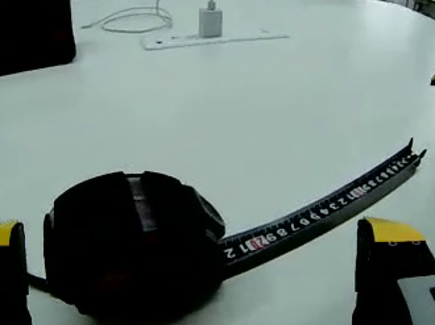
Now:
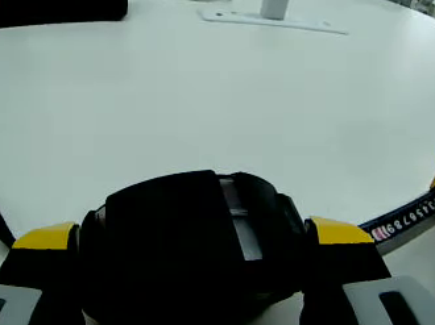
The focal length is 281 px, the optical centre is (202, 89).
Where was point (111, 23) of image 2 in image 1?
[63, 66]
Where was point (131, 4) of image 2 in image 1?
[79, 46]
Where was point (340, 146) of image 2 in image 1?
[278, 143]
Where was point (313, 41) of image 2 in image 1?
[252, 51]
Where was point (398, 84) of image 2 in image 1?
[340, 75]
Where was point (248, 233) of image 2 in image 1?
[147, 211]
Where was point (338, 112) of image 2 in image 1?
[275, 113]
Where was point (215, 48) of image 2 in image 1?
[158, 74]
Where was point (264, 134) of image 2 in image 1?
[204, 144]
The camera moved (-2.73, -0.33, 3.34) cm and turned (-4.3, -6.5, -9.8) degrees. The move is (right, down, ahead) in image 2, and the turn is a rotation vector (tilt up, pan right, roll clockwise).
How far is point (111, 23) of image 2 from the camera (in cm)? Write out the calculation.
In image 1: (63, 66)
Lens distortion: too large to triangulate
Depth by eye ≈ 38.2 cm
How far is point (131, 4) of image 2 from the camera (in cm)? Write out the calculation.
In image 1: (79, 46)
Lens distortion: too large to triangulate
Depth by eye ≈ 45.5 cm
